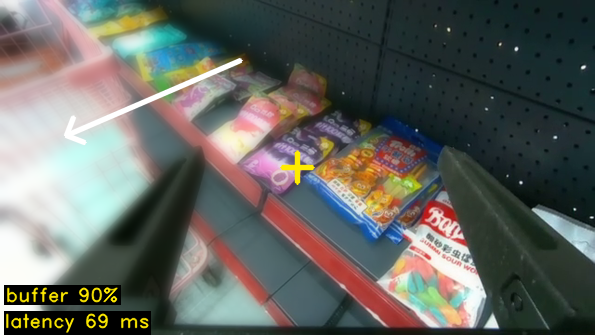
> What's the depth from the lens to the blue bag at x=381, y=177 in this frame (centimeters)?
51.2
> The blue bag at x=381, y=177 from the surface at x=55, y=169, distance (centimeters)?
143.7
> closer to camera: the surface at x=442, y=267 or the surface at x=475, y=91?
surface at x=442, y=267
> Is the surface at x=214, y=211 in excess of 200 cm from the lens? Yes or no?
No.
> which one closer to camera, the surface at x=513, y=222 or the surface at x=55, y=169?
surface at x=513, y=222
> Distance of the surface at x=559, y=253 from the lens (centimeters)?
7.6
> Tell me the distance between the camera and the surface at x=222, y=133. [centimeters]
65.6
